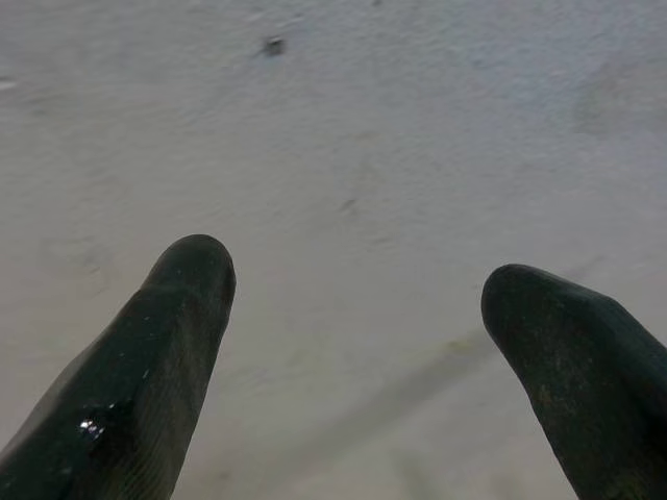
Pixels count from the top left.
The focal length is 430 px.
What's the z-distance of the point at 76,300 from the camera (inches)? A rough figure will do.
about 9 inches
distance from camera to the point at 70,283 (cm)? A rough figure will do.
about 22 centimeters
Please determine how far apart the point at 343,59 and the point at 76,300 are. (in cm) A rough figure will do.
about 19 centimeters
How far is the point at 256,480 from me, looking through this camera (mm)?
about 400 millimeters
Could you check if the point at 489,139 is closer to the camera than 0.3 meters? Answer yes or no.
yes
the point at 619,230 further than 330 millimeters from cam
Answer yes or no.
no
